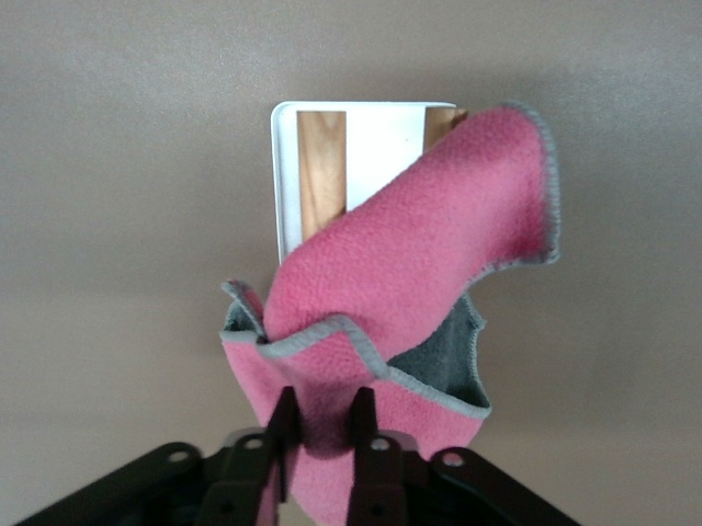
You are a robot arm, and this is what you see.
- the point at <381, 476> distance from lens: 10.1 cm.
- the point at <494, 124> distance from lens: 13.2 cm.
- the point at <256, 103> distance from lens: 23.7 cm.
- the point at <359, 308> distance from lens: 12.8 cm.
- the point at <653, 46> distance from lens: 22.6 cm.
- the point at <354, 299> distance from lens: 12.7 cm.
